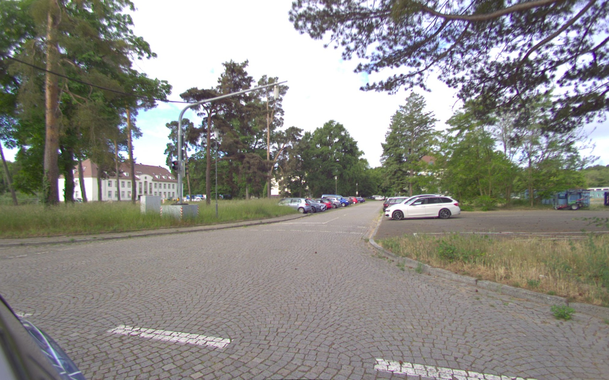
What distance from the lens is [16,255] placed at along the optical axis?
30.5 feet

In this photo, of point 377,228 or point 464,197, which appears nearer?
point 377,228

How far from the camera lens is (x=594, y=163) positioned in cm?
2410

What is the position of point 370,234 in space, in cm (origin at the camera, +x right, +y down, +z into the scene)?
(313, 196, 1406)

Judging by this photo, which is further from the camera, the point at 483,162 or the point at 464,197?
the point at 464,197

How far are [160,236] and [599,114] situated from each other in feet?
63.7

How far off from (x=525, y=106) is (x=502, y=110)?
82 cm

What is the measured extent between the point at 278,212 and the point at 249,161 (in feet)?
31.3

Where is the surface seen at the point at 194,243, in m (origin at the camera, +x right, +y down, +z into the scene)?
(-3.64, 1.86, 10.96)

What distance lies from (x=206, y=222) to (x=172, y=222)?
2007 mm

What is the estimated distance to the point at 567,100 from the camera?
11.1m

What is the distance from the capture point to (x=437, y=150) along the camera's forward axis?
27.9m

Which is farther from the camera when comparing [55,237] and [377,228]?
[377,228]

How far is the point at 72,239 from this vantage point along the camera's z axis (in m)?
12.3

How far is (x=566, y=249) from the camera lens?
283 inches

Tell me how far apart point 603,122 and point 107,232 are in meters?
20.5

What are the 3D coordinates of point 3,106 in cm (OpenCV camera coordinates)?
(-2109, -573, 2253)

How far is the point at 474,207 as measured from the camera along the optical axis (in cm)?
2810

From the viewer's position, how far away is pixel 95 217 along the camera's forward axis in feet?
47.3

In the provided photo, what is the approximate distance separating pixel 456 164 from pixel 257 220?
17.8m

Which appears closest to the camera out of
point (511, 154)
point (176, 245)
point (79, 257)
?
point (79, 257)

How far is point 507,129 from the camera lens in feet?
84.6

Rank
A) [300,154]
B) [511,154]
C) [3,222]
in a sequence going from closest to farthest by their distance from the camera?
[3,222], [511,154], [300,154]
